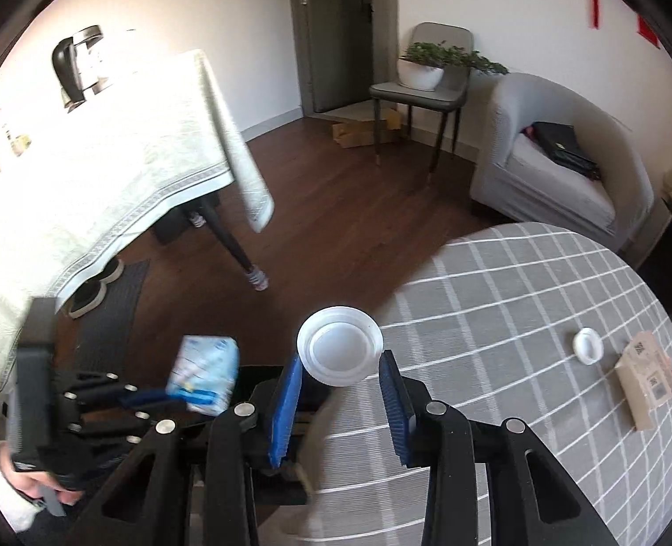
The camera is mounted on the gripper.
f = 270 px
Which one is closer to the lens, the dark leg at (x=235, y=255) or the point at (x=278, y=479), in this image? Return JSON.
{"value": "point at (x=278, y=479)"}

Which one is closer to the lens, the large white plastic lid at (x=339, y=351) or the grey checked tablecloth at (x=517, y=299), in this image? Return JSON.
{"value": "large white plastic lid"}

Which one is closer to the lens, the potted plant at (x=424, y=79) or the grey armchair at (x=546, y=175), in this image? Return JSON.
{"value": "grey armchair"}

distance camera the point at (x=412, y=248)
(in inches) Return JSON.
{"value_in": 37.2}

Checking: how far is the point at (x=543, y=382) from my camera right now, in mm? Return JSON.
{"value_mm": 140}

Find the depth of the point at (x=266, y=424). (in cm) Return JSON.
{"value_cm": 7.2}

